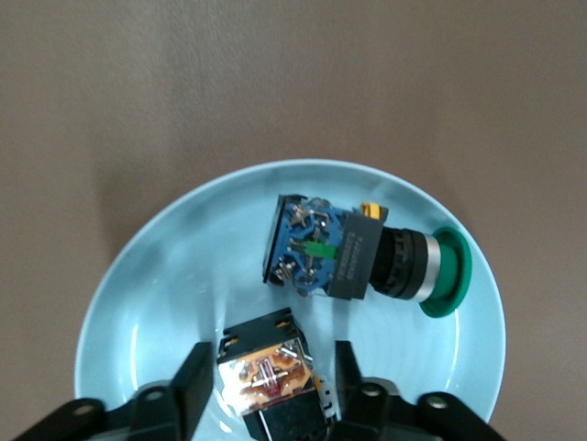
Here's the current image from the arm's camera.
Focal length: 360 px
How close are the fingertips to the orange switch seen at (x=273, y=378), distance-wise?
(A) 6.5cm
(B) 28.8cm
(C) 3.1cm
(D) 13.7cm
(C) 3.1cm

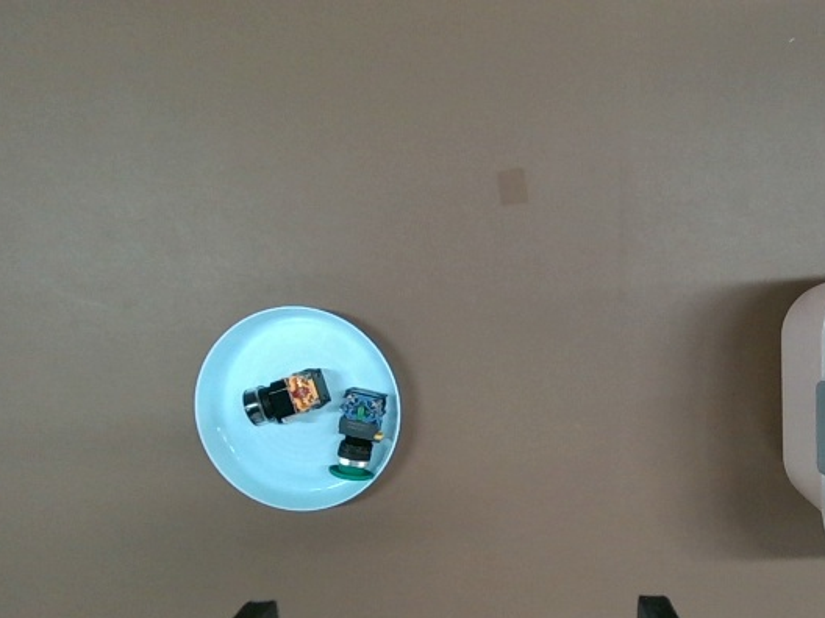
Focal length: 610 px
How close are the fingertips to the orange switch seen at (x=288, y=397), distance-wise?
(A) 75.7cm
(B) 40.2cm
(B) 40.2cm

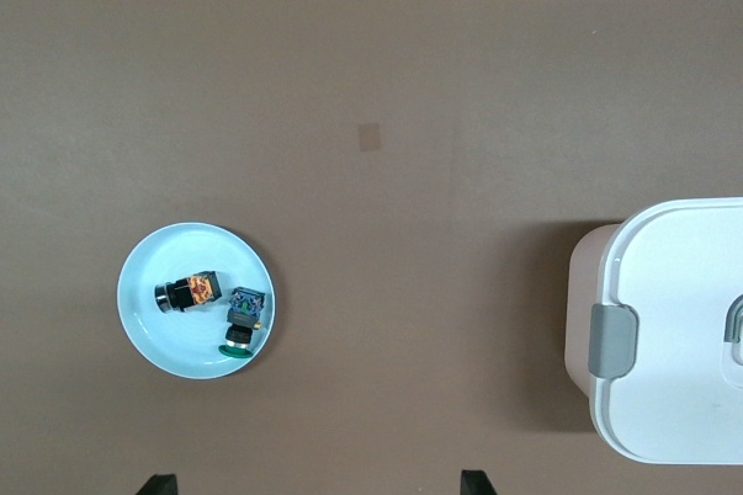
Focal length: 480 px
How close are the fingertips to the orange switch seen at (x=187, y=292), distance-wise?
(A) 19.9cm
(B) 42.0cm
(B) 42.0cm

